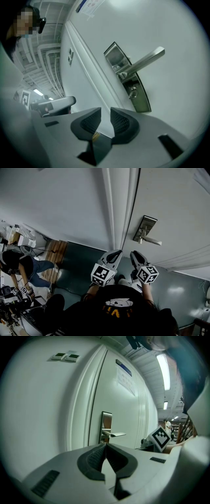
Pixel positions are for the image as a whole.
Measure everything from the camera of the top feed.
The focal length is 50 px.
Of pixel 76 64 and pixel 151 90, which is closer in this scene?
pixel 151 90

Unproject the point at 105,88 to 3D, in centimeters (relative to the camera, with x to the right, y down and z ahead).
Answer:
(0.4, 2.8, 26.5)

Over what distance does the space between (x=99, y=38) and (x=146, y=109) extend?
0.379 m

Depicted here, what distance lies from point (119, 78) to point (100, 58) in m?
0.148

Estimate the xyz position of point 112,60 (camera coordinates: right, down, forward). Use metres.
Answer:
(0.030, -0.089, 0.183)

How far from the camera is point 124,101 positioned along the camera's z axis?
0.225 m

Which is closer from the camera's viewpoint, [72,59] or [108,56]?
[108,56]

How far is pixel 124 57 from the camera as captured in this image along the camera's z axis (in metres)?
0.152

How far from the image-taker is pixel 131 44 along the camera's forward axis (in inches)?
5.05

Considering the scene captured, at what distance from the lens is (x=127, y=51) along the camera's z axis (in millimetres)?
145

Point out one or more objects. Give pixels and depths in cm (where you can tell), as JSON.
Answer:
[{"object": "steel lever handle", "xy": [144, 60], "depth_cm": 8.3}, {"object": "white door", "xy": [177, 98]}]

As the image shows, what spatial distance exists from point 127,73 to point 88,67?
0.239m

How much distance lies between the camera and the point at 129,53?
14.4 cm

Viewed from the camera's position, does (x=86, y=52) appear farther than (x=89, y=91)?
No

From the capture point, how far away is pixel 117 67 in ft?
0.593

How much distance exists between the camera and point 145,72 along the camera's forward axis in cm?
13.4

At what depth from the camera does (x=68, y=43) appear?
395mm

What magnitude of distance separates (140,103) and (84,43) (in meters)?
0.447
